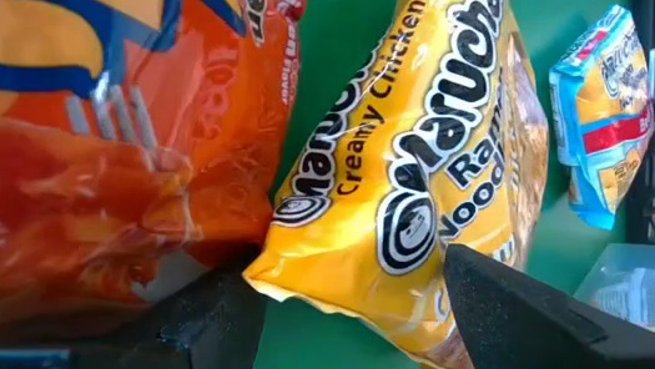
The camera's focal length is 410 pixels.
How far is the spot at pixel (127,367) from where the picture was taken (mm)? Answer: Approximately 43 millimetres
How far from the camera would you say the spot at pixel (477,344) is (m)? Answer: Approximately 0.088 metres
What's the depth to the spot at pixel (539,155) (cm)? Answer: Approximately 16.3 centimetres
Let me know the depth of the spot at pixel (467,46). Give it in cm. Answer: Approximately 11.1 centimetres
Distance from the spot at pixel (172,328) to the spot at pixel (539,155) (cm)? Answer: Approximately 15.3 centimetres
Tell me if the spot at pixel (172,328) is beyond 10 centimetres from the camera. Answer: No
